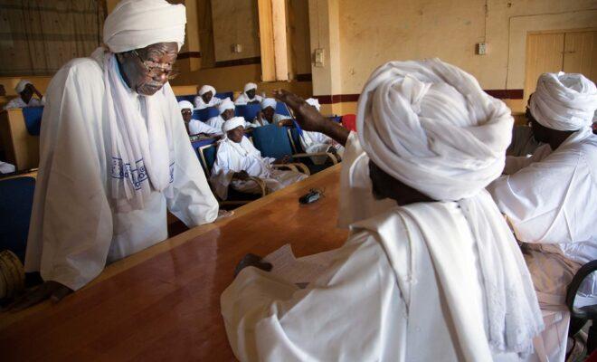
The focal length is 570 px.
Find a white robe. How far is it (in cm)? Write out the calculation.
Location: (87, 183)
Opposite edges: (90, 58), (101, 270)
Span in the image = √((101 − 90)² + (270 − 58)²) = 212 px
Physical span ≈ 65.1 cm
Distance from the camera = focal length × physical span ÷ span in the image = 570 × 65.1 ÷ 212 = 175.0 cm
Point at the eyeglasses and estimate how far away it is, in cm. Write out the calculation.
Location: (156, 68)
Opposite edges: (131, 52), (175, 77)
Span in the image = √((175 − 131)² + (77 − 52)²) = 51 px
Physical span ≈ 17.2 cm
Distance from the camera = focal length × physical span ÷ span in the image = 570 × 17.2 ÷ 51 = 192.2 cm
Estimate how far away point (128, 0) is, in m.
1.885
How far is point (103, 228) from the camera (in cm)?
178.1
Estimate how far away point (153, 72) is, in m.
1.930
